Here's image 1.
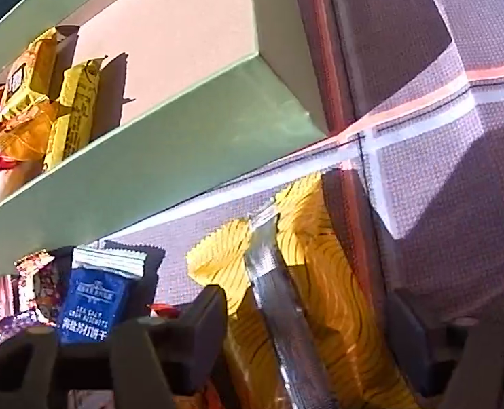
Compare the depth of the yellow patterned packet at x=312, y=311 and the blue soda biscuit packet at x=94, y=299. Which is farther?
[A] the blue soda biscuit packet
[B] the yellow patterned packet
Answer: A
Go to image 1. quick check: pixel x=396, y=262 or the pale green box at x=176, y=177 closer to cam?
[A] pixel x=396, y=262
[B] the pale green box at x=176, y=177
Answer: A
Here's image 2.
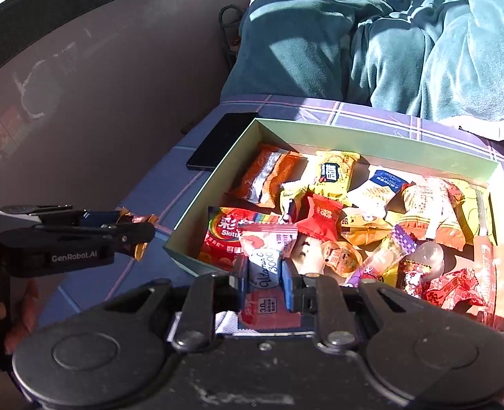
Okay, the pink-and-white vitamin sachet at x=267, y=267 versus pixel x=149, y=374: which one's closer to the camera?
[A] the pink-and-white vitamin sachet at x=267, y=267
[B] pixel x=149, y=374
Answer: B
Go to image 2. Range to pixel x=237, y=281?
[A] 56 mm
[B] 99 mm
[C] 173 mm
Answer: B
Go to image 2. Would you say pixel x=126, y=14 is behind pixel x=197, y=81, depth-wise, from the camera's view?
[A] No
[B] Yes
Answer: A
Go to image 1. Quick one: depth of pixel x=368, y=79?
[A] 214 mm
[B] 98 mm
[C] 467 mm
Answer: A
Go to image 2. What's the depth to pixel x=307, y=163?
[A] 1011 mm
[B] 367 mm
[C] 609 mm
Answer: B
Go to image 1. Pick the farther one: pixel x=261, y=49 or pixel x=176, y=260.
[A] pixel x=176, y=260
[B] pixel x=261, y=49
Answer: A
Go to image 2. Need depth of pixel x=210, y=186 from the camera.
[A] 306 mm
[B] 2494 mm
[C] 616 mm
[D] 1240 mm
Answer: A
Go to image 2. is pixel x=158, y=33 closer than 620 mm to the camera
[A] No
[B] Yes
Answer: A
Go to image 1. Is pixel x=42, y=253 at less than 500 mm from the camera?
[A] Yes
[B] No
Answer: A
